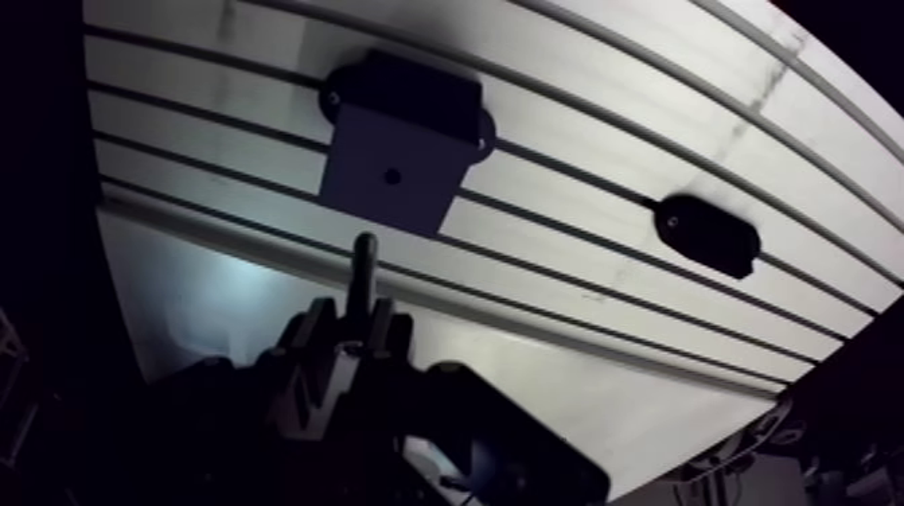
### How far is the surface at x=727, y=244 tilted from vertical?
24°

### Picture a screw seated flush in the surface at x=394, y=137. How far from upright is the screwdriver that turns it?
0°

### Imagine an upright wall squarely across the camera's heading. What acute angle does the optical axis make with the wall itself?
46°

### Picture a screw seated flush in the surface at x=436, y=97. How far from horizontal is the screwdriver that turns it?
1°

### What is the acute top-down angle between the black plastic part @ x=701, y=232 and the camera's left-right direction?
7°

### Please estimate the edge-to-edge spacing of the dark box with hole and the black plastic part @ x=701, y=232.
13.4 cm

